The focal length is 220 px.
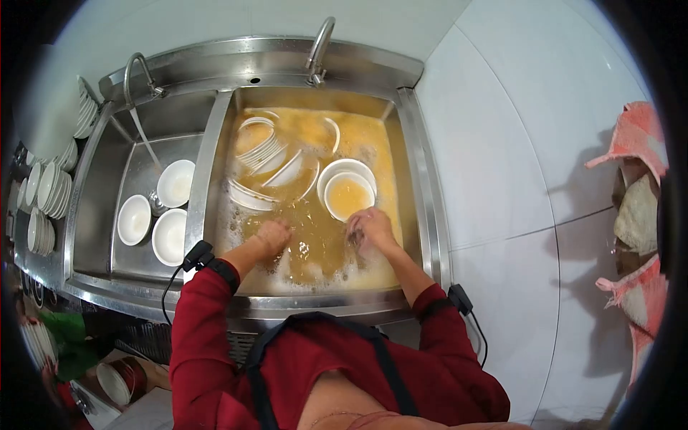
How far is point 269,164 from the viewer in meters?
0.590

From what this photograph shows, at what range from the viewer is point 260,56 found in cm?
56.2

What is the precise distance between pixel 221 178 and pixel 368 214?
0.403 meters

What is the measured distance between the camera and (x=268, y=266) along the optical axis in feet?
1.728

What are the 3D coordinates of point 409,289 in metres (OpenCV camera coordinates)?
(0.149, 0.138, 0.434)

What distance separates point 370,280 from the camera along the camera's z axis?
57.8cm

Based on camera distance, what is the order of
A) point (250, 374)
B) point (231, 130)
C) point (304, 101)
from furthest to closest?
point (304, 101), point (231, 130), point (250, 374)

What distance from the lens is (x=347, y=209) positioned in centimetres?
62.1

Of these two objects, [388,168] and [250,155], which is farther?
[388,168]

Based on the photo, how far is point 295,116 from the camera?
0.641 m

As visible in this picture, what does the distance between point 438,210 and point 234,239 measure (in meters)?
0.537

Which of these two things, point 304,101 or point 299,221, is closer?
point 299,221

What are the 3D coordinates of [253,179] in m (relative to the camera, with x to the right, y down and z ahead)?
(-0.238, -0.125, 0.578)

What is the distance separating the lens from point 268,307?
1.330 ft

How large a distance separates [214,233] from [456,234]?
61.4cm

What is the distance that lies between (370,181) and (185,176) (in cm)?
62.9

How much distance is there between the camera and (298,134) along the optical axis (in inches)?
24.56

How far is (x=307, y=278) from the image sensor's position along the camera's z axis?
55.1 cm

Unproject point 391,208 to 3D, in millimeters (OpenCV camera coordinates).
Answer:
(156, -46, 634)

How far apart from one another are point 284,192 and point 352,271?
0.929 feet

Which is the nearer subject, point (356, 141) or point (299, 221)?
point (299, 221)

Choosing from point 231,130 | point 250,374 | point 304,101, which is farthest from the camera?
point 304,101

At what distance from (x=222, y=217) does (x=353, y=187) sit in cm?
38.0
